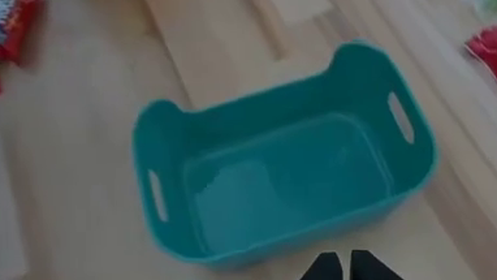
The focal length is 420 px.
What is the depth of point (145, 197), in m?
0.219
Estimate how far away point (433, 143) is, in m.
0.218
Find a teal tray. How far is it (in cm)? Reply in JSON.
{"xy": [273, 168], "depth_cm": 28.3}
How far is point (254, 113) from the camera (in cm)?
27.5
